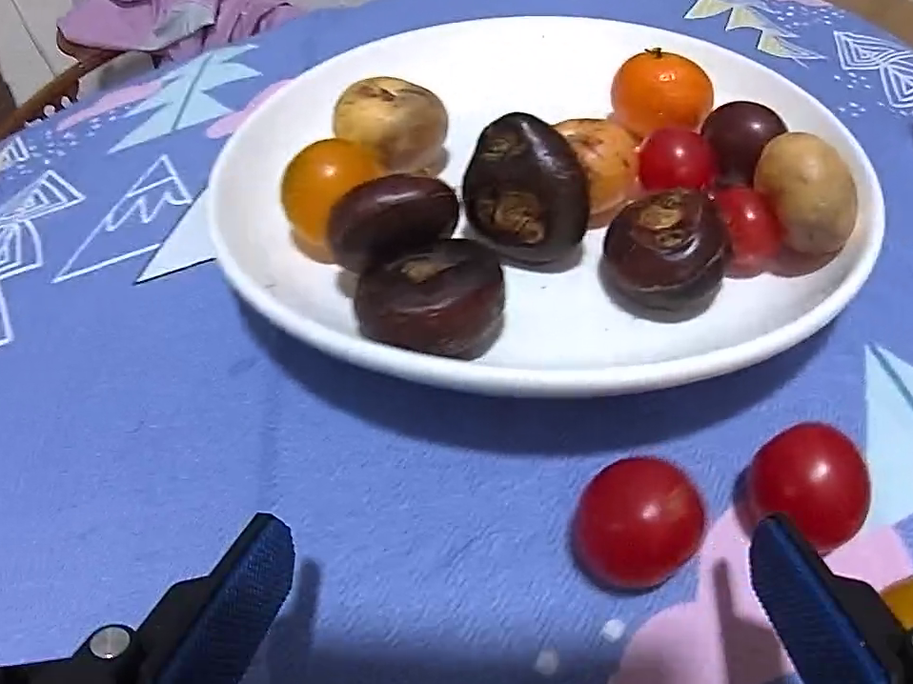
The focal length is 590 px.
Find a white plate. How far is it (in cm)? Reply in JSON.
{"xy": [568, 341], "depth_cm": 17.2}
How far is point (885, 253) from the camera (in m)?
0.213
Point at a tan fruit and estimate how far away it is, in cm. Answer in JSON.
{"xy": [394, 117], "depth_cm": 20.3}
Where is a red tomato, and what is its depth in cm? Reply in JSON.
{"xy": [637, 526], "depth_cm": 12.0}
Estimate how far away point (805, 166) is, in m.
0.161
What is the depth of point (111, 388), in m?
0.176
